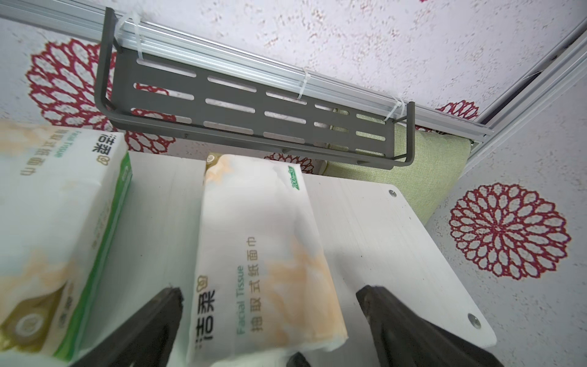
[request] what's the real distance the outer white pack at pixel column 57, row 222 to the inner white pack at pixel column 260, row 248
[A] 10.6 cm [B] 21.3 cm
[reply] [A]
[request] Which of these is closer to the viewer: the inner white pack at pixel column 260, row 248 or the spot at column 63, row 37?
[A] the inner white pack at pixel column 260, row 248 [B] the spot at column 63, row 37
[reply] [A]
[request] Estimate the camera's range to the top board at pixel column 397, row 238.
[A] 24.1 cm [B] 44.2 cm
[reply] [A]
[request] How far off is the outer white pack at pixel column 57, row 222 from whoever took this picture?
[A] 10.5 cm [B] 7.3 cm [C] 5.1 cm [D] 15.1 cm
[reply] [A]
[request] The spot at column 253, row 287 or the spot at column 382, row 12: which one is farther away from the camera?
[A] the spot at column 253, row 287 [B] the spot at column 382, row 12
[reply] [B]
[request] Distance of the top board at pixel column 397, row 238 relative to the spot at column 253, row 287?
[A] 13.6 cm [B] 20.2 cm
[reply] [B]
